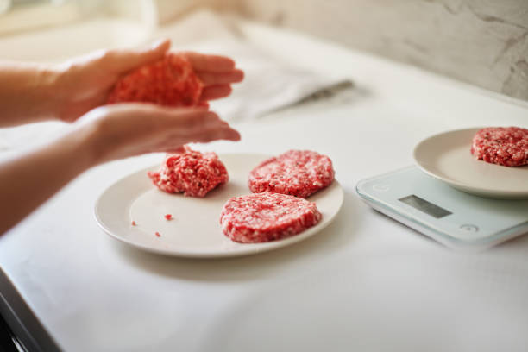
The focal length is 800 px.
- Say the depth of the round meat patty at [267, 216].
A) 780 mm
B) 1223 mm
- A) 780 mm
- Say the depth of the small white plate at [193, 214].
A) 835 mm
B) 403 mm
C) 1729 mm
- A) 835 mm
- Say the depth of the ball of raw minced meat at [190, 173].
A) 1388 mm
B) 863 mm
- B) 863 mm
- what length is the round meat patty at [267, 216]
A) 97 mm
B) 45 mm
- A) 97 mm
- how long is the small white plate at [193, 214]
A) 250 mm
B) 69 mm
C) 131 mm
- A) 250 mm
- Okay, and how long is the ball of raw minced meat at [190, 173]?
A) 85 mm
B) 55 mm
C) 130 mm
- A) 85 mm
